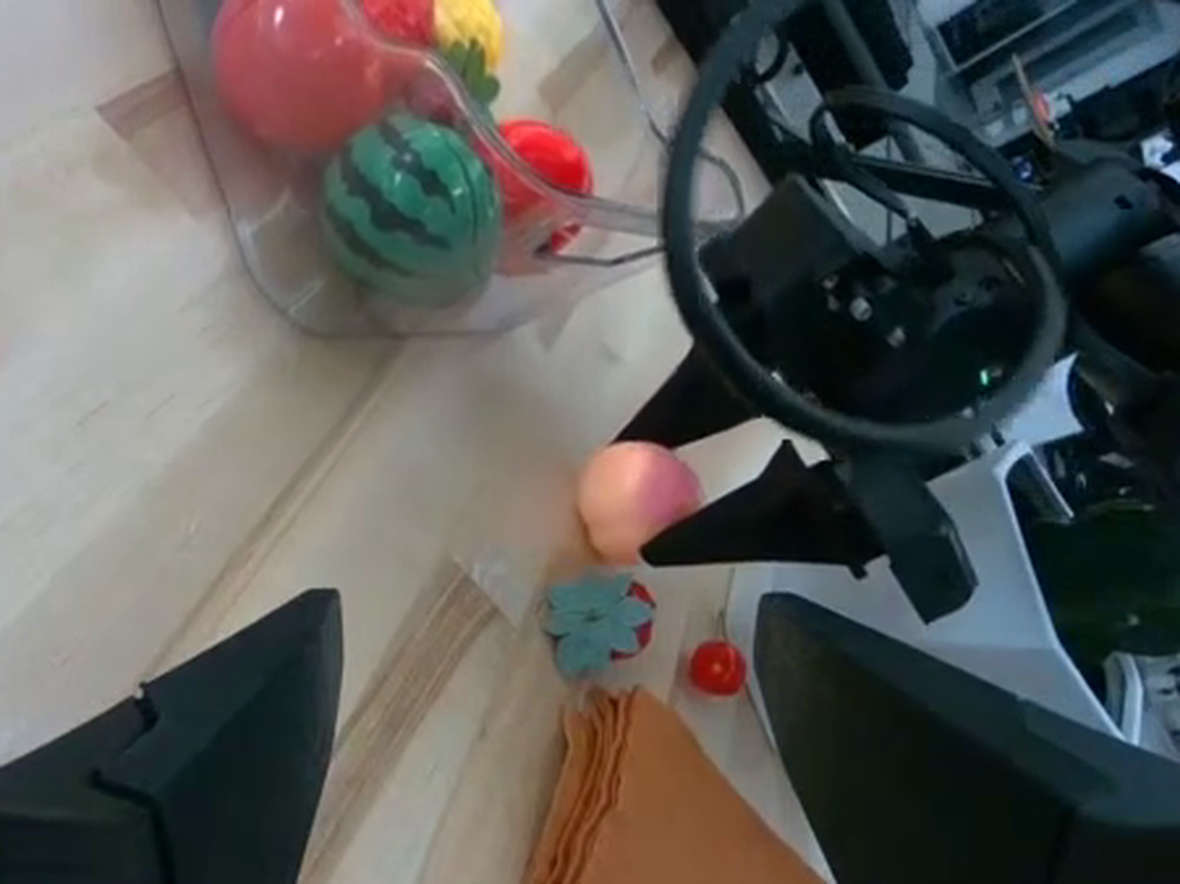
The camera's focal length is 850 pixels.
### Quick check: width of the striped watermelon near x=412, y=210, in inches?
approx. 2.1 in

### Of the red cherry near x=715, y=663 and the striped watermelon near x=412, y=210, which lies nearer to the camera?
the striped watermelon

